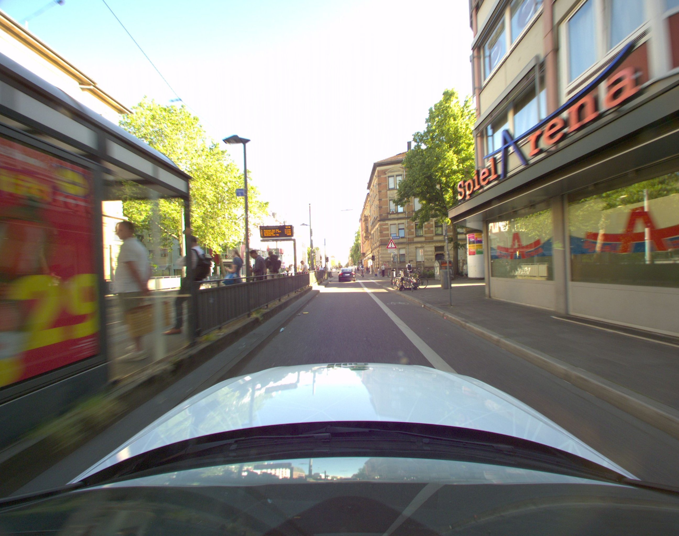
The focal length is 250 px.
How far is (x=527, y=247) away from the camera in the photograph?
300 inches

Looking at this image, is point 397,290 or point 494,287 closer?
point 494,287

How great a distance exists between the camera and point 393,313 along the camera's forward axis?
8258mm

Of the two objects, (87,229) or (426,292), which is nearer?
(87,229)

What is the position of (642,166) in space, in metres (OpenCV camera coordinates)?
(5.41, -1.78, 4.61)

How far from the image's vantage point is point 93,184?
236 cm

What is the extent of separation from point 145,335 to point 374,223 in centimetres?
4353

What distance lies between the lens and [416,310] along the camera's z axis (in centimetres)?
878

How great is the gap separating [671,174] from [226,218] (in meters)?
37.7

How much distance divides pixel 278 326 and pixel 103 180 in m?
4.49

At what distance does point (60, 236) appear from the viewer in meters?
2.08

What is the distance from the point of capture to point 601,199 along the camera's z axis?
6821 millimetres

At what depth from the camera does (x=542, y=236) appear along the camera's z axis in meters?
7.05

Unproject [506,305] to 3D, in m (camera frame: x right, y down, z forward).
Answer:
(5.07, 1.21, 7.94)

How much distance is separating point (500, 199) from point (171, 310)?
318 inches

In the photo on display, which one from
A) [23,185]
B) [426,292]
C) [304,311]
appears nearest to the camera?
[23,185]

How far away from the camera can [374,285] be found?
21.3 metres

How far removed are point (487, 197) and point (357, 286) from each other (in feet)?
44.9

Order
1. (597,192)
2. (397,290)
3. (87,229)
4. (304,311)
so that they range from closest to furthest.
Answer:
(87,229) < (597,192) < (304,311) < (397,290)

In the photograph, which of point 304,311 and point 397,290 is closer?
point 304,311

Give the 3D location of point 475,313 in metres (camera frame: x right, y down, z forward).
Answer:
(3.68, 1.30, 7.14)

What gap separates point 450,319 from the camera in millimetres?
7116

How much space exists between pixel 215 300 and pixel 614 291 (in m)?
7.83
